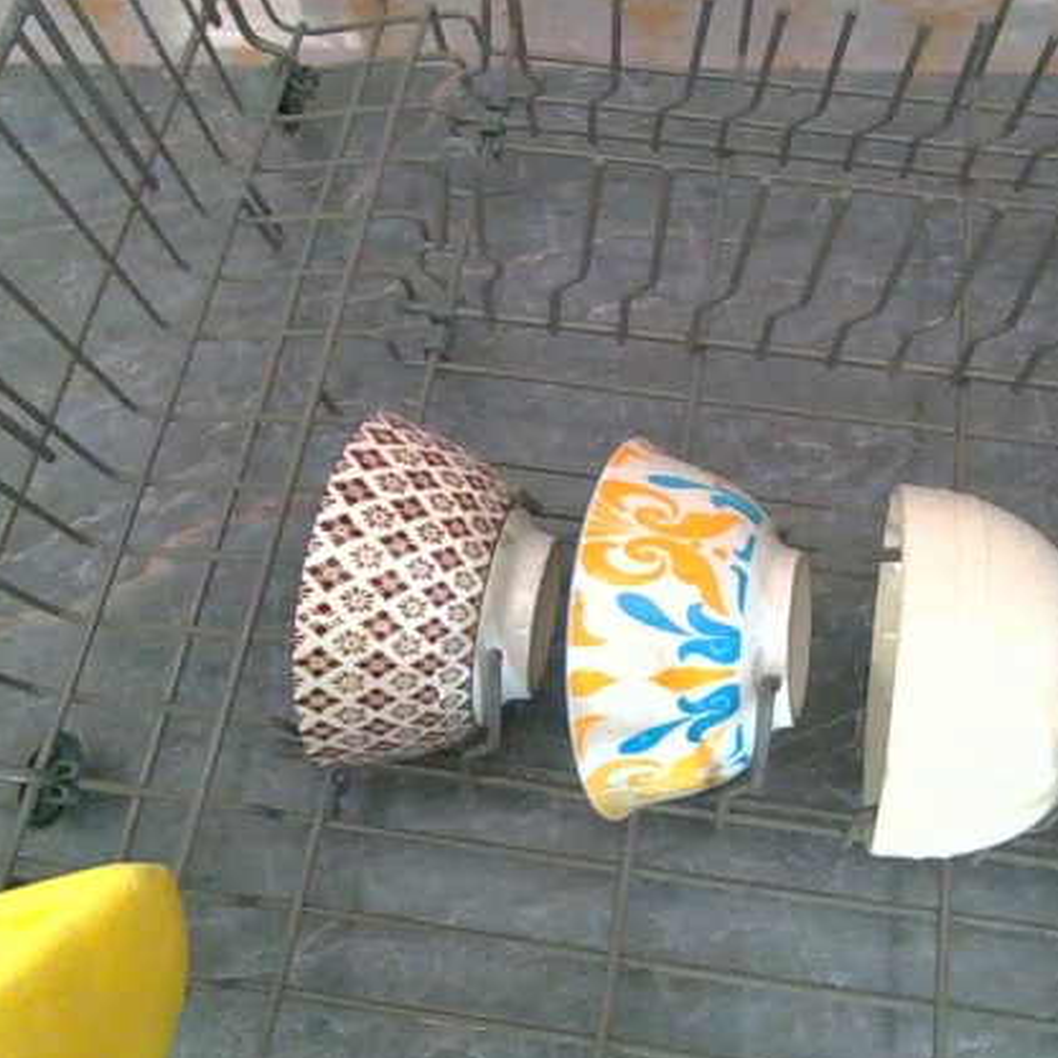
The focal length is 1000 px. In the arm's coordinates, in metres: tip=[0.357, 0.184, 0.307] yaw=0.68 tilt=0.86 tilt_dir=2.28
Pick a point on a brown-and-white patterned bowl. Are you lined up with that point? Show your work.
Brown-and-white patterned bowl: at (400, 609)
Where the gripper would land if lowered vertically: (664, 946)
Gap right in the picture ≈ -0.072 m
Gap up in the picture ≈ 0.087 m
Picture right, in the arm's axes = (cos(yaw), sin(yaw)) = (cos(0.68), sin(0.68)) = (0.778, 0.629)
Picture up, in the arm's axes = (-sin(yaw), cos(yaw)) = (-0.629, 0.778)
Move = gap right * picture right + gap up * picture up = -0.072 * (0.778, 0.629) + 0.087 * (-0.629, 0.778) = (-0.111, 0.022) m
Target = tip + move = (0.357, 0.184) + (-0.111, 0.022) = (0.246, 0.206) m
Distance to move = sqrt((-0.111)^2 + 0.022^2) = 0.113 m
Lined up (within 0.02 m)? 0.113 >= 0.02, so no
